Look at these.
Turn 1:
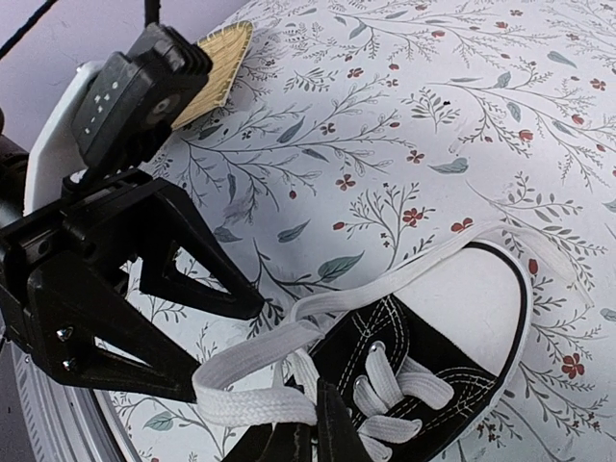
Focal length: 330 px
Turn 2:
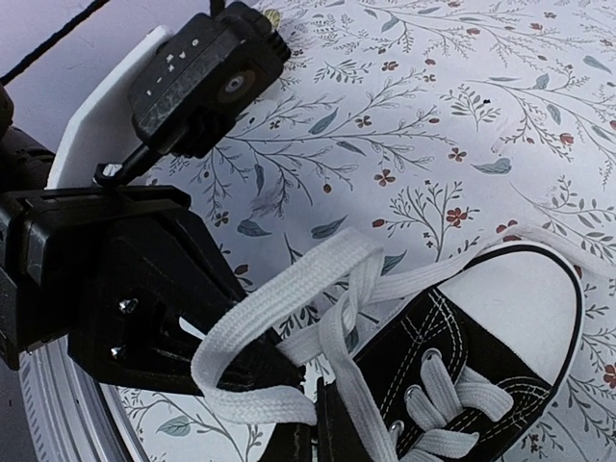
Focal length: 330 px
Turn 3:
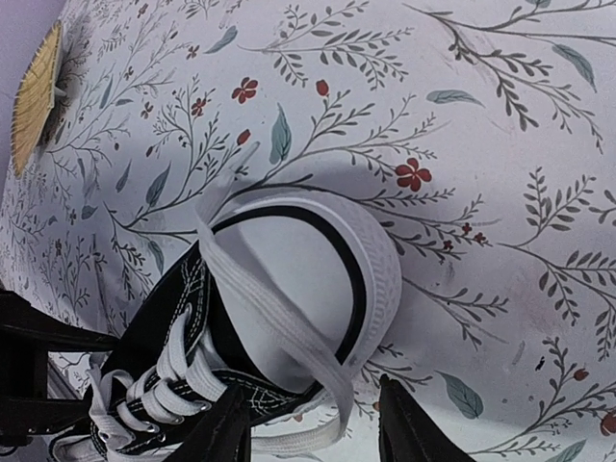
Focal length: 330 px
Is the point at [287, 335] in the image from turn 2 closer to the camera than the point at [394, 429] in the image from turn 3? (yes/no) No.
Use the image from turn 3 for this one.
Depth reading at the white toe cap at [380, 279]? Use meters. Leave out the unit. 0.101
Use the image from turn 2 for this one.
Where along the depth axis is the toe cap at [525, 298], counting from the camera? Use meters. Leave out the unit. 0.114
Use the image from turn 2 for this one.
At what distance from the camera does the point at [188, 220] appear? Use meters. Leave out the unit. 0.121
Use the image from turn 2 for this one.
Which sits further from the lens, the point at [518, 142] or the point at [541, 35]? point at [541, 35]
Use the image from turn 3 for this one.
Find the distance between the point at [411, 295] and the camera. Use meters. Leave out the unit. 0.125
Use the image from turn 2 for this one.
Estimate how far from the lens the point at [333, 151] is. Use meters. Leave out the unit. 0.251
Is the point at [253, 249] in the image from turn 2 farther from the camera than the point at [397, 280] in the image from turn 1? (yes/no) Yes.
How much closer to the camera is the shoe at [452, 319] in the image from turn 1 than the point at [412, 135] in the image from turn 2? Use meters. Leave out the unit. 0.103
